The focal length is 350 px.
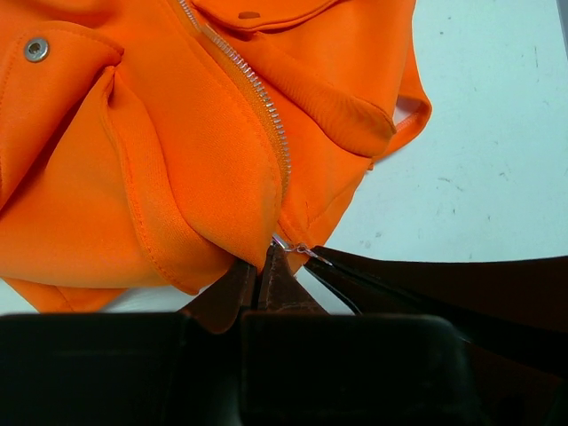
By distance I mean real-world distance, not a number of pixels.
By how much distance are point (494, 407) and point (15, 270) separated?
0.687ft

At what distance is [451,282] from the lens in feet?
0.345

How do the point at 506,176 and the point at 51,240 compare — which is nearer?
the point at 51,240

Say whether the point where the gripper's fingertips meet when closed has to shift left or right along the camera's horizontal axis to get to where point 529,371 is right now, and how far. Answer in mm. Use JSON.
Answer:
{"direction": "right", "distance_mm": 57}

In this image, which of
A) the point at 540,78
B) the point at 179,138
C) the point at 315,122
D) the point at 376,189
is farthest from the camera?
the point at 540,78

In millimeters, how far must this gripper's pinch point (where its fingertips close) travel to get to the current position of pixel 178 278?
36

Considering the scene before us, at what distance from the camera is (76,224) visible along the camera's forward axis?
0.553 feet

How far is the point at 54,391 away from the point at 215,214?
0.099m

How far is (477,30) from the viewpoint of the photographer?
394 mm

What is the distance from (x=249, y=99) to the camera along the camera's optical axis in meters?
0.140

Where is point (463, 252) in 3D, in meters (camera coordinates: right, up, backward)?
(0.208, -0.040, -0.385)

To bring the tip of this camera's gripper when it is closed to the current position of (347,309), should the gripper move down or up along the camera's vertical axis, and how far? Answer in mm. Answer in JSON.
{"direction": "down", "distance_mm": 74}

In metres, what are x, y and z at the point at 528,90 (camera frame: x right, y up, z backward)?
(0.305, 0.152, -0.418)

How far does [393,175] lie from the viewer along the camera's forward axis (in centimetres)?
35.8

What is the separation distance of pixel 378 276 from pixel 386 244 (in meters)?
0.237

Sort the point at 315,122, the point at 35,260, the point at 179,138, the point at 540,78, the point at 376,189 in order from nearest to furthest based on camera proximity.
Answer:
the point at 179,138 → the point at 35,260 → the point at 315,122 → the point at 376,189 → the point at 540,78

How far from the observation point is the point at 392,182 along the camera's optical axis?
0.358m

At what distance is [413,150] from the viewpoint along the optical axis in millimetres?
366

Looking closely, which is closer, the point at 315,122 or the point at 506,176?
the point at 315,122

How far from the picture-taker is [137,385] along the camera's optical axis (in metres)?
0.031

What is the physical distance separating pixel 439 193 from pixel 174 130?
0.317 meters

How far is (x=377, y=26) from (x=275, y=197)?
0.201m

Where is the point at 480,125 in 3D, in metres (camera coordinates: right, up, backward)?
(0.232, 0.104, -0.394)

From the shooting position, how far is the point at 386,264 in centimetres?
13.2

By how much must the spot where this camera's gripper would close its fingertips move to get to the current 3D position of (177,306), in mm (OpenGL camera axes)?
(-78, -59, -140)

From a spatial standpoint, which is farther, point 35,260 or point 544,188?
point 544,188

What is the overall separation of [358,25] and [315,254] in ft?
0.647
